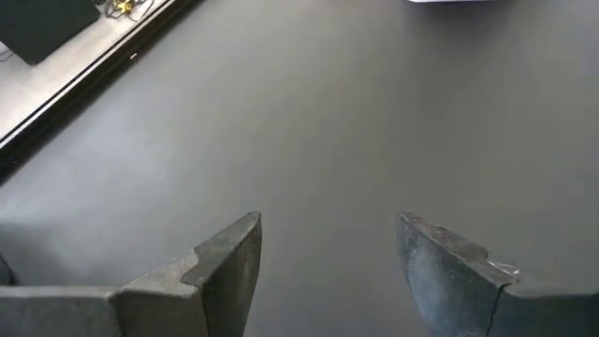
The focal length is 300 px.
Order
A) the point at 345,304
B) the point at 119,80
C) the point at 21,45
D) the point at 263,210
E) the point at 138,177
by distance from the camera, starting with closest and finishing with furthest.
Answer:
the point at 345,304, the point at 263,210, the point at 138,177, the point at 119,80, the point at 21,45

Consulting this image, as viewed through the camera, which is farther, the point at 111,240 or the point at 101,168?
the point at 101,168

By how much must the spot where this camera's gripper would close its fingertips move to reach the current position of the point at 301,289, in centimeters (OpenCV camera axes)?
(-1.0, 5.8, 8.9)

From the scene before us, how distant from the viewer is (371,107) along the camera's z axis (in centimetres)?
26.5

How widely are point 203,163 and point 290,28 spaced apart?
187mm

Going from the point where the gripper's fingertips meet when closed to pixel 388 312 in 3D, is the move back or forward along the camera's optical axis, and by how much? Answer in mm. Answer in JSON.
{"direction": "forward", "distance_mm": 72}

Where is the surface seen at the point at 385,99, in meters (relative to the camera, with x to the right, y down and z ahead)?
(0.073, -0.063, 0.266)

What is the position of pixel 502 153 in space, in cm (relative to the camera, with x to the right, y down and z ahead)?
(14.8, -1.4, 22.2)

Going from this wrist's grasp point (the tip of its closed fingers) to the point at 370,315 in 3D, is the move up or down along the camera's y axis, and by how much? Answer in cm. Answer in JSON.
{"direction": "down", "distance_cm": 6.8}

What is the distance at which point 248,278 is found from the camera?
8.7 cm

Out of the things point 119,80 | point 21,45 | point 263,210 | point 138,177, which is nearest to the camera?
point 263,210

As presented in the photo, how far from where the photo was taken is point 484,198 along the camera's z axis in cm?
20.7

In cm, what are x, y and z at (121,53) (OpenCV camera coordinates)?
(-22.2, -14.4, 36.7)

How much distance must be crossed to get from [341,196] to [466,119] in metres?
0.120

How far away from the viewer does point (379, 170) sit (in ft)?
0.761

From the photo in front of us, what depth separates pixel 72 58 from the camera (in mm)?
1976

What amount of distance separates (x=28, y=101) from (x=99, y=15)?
804mm

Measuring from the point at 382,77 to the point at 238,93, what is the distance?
14.1 centimetres

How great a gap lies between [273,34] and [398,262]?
27.7 cm

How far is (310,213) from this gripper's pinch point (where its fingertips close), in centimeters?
11.5

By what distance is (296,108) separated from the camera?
0.280 m

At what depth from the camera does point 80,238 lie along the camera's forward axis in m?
0.251

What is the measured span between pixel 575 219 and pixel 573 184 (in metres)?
0.026

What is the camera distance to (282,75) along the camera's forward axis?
30.5cm

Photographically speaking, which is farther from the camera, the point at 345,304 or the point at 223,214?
the point at 223,214

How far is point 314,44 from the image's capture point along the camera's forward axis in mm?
321
